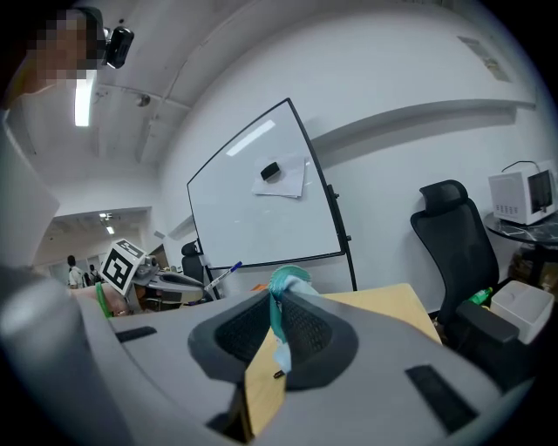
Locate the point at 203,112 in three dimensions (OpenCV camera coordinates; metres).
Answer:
(-0.901, -1.363, 1.156)

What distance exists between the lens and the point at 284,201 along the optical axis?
2.187 ft

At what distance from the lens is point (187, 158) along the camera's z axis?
1385 mm

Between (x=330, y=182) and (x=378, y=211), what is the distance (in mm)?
359

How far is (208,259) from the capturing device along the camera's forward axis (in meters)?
1.088

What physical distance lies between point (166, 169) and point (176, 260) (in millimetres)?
1728

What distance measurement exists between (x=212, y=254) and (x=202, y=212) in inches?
14.57

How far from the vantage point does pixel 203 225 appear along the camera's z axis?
104.8 centimetres

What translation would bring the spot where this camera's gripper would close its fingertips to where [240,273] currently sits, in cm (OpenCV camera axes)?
(-39.8, 44.6, 120.4)

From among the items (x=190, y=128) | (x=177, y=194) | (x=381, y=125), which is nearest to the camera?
(x=381, y=125)

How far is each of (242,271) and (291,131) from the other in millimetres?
1260

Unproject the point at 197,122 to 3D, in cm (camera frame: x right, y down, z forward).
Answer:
(-100.8, -129.0, 122.4)

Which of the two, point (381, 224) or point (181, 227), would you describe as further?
point (181, 227)

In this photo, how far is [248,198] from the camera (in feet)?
2.532

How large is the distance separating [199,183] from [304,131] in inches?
36.92

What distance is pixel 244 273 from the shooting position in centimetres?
128.2

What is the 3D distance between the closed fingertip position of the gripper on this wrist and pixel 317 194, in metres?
0.552

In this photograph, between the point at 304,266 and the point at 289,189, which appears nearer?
the point at 289,189

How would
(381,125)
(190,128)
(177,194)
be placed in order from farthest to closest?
1. (177,194)
2. (190,128)
3. (381,125)

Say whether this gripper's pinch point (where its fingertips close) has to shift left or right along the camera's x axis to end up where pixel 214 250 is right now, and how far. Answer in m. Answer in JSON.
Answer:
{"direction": "left", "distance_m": 0.521}

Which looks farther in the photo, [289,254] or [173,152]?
[173,152]

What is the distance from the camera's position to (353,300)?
364 mm

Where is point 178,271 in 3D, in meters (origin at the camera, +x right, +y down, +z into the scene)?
(-1.564, 0.710, 1.696)

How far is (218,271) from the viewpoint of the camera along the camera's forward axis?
1.502 metres

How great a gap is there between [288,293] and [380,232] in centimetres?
86.7

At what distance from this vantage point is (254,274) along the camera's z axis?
3.990 ft

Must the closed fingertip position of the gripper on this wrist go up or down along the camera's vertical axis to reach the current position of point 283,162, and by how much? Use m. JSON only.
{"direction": "up", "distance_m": 0.381}
